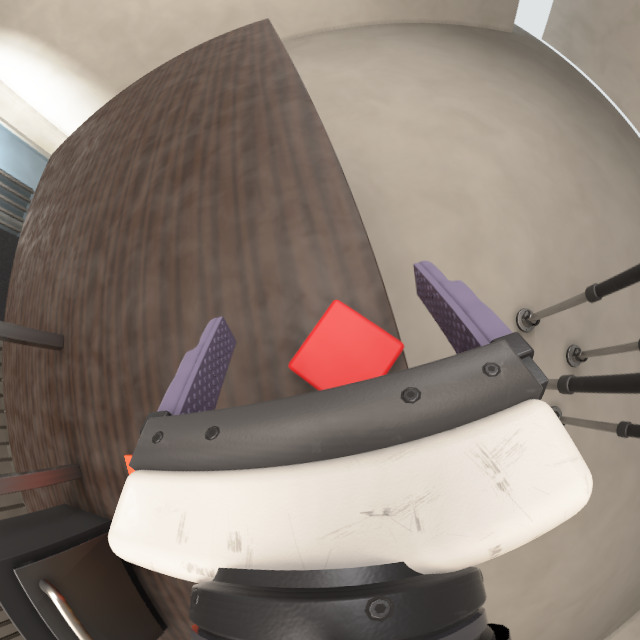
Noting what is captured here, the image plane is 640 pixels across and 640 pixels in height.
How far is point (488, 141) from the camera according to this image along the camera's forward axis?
106.3 cm

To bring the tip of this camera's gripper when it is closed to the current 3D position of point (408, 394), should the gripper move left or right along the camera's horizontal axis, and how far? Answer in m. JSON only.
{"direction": "right", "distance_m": 0.020}

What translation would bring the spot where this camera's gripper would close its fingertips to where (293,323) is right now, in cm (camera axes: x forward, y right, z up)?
(8.2, -2.2, -1.2)

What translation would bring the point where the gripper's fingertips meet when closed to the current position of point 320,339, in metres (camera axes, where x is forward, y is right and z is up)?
(0.067, 0.001, -0.024)

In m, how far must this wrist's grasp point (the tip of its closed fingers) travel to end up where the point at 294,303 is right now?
0.09

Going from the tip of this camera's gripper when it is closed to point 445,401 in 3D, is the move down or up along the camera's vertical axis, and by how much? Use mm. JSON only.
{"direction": "down", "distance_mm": 26}

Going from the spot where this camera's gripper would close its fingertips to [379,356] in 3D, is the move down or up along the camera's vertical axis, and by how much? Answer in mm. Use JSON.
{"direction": "down", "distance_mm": 37}

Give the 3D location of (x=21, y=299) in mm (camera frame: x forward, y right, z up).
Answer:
(363, -697, 48)

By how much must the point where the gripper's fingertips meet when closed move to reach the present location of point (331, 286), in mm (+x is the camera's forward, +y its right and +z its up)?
(82, 10, 20)

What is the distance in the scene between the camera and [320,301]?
23.4 cm

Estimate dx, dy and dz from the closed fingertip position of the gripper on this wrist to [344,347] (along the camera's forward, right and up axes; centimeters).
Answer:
(6.3, 2.0, -3.0)

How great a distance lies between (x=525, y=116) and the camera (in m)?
1.06

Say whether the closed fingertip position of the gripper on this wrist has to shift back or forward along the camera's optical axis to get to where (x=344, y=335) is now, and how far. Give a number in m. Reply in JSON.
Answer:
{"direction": "forward", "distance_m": 0.064}

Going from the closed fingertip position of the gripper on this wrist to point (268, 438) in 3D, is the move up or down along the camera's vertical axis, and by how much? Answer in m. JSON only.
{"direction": "down", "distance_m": 0.036}

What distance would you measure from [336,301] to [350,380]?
0.212ft

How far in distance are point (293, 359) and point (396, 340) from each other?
84 millimetres

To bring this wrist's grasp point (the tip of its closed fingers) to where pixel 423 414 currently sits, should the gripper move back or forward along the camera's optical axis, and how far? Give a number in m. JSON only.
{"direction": "back", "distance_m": 0.100}

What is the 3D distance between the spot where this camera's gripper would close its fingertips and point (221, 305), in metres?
0.14

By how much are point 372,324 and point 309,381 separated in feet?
0.22

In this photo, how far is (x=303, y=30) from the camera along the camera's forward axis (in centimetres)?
151.6
